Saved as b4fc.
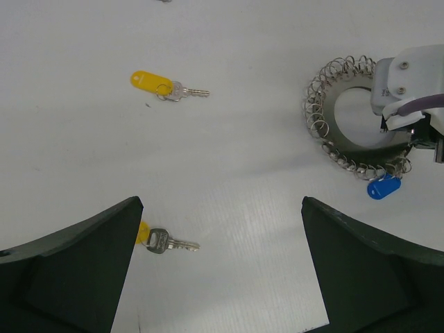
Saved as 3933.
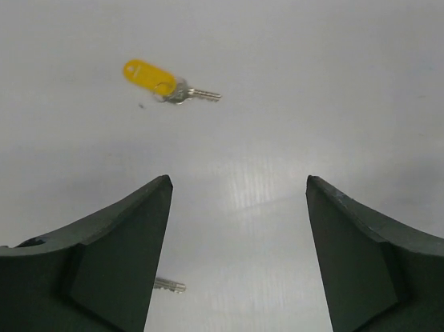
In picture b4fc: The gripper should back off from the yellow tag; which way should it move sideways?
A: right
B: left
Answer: A
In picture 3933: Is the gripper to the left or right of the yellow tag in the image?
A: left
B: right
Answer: B
